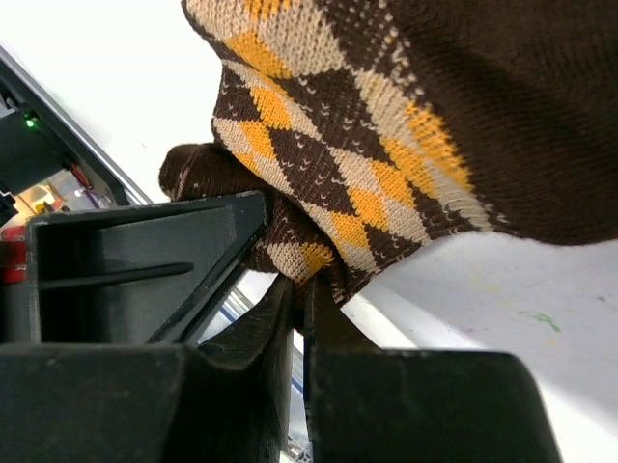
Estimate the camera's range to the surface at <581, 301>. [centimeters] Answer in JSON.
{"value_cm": 8.8}
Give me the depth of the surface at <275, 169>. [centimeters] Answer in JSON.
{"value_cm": 12.2}
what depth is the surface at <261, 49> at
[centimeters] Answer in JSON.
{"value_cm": 8.4}
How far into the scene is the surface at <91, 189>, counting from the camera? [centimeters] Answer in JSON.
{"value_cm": 39.5}
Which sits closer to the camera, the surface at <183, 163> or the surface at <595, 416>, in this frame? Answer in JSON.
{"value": "surface at <595, 416>"}
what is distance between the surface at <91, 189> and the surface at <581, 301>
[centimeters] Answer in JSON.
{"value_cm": 43.3}
